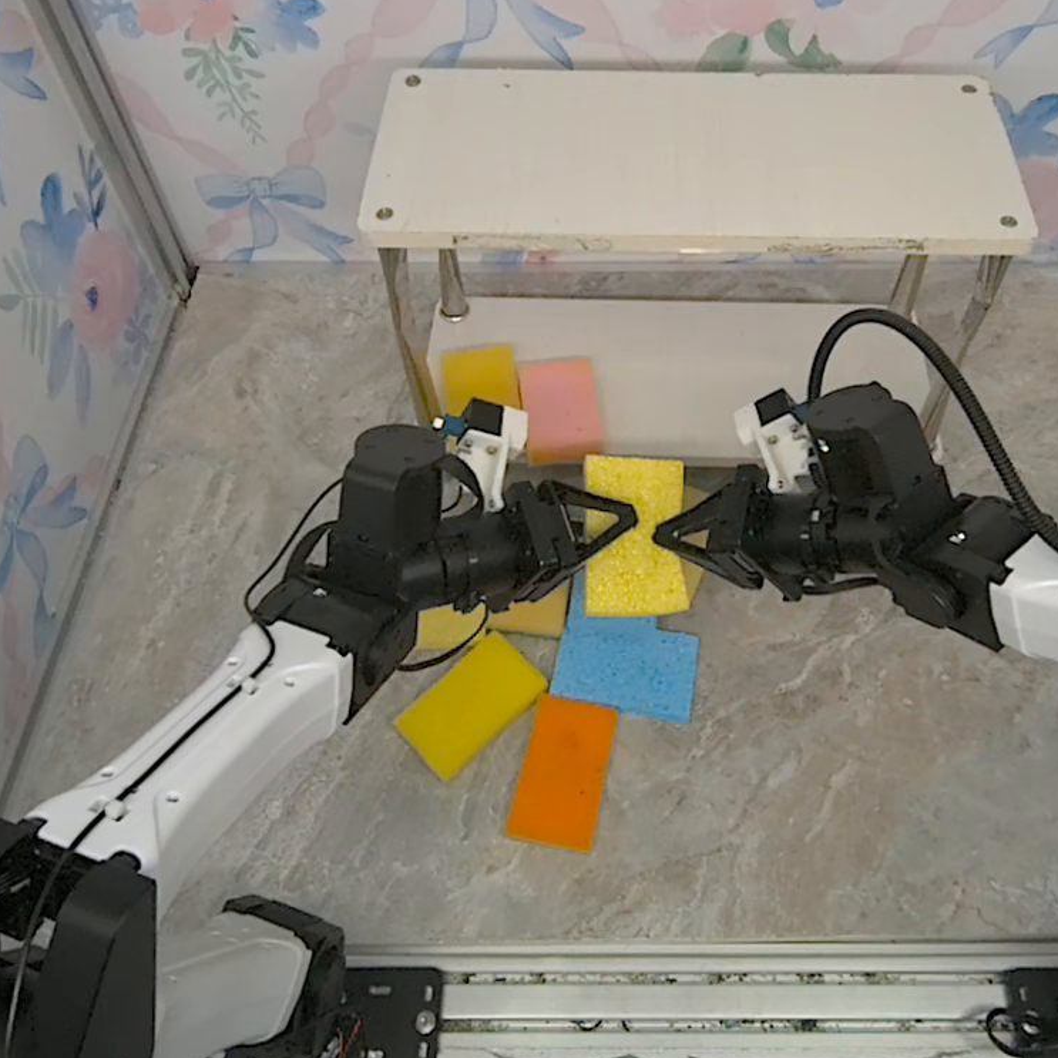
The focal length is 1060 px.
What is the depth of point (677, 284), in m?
1.23
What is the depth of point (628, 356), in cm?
106.5
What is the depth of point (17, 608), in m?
0.95
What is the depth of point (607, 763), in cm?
87.1
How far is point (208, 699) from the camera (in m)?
0.53
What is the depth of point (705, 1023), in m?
0.77
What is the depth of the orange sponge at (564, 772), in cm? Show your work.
Edges: (550, 848), (578, 697)
Real span ≈ 11.9 cm
Apparent span = √((578 - 550)² + (848 - 697)²) = 154 px
Distance = focal length · real span / apparent span = 1060 · 11.9 / 154 = 81.9 cm
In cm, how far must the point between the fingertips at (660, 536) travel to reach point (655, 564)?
2.5
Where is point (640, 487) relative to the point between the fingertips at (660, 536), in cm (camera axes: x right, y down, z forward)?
-1.5, -3.6, 1.1
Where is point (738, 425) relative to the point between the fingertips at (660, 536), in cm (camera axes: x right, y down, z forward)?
5.9, -8.5, -0.3
